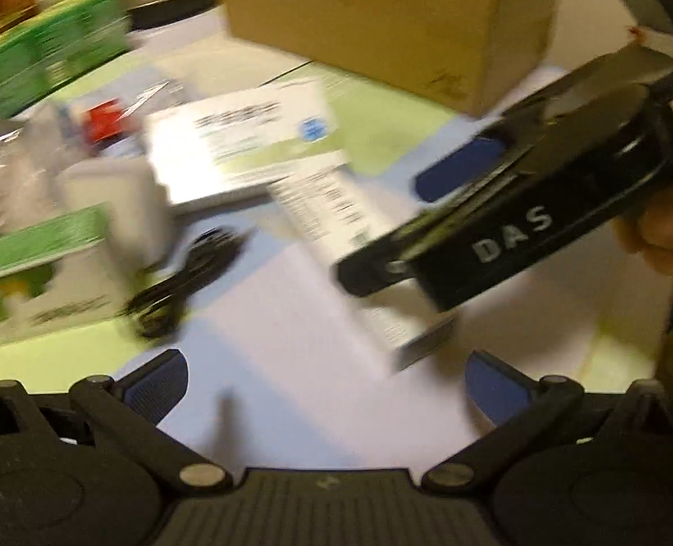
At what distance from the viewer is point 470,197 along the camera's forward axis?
0.388 ft

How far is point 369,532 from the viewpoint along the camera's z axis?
51 millimetres

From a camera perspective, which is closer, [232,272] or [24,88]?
[232,272]

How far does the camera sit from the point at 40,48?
0.359 m

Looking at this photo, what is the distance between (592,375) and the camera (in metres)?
0.184

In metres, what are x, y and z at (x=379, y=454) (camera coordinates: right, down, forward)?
(0.018, 0.077, 0.169)

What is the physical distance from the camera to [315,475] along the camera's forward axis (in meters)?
0.063

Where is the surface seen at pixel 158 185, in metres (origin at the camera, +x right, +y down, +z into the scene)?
(-0.102, -0.049, 0.225)

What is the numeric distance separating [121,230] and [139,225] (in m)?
0.011

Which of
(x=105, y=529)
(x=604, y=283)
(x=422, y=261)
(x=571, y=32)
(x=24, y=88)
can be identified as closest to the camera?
(x=105, y=529)

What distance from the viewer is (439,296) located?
118 mm

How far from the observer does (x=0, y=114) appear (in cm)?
36.2

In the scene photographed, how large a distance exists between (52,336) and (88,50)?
40.6cm

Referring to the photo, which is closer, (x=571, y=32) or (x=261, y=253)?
(x=261, y=253)

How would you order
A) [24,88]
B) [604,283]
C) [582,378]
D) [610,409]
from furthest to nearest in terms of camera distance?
[24,88] → [604,283] → [582,378] → [610,409]

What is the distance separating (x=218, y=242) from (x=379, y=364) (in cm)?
11.3

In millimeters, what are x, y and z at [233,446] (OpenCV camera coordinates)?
(-44, 76, 172)

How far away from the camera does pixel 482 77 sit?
0.971 feet

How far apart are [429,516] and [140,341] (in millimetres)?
191

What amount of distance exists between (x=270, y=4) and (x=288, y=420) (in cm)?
40.8

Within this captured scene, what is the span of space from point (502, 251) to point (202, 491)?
89 mm

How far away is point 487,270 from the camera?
0.110 m

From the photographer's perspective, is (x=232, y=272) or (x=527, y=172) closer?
(x=527, y=172)
